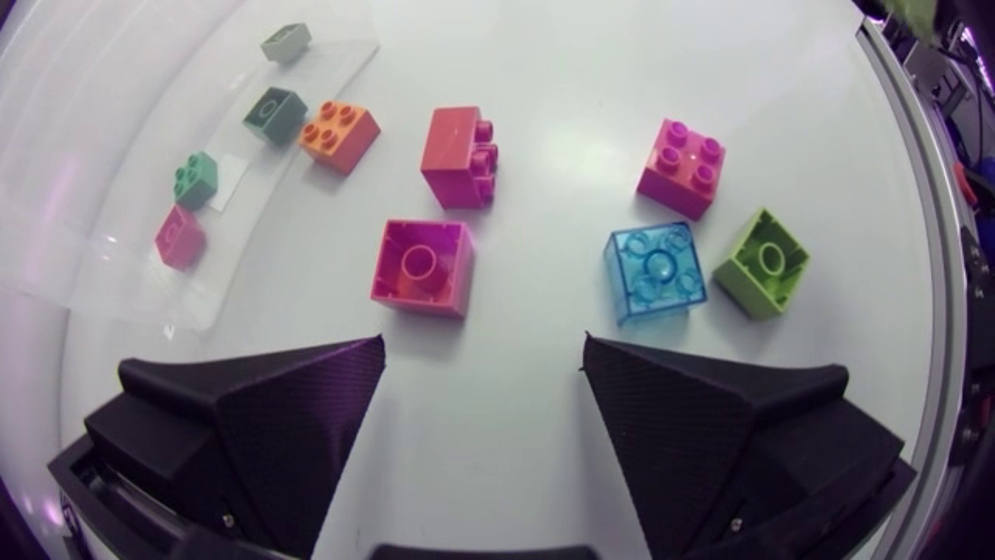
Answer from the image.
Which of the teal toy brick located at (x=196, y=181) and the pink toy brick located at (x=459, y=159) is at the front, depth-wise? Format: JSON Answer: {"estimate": "pink toy brick"}
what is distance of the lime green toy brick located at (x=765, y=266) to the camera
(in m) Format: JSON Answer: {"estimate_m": 0.108}
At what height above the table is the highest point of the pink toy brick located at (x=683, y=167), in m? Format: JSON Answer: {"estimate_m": 0.023}
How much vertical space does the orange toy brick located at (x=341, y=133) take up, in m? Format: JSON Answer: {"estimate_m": 0.023}
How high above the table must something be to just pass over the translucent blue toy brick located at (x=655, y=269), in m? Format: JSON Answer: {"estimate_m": 0.020}
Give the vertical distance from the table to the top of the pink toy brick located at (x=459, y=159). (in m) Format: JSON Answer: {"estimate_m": 0.032}
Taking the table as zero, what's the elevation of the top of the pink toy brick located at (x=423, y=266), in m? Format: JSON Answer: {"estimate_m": 0.024}
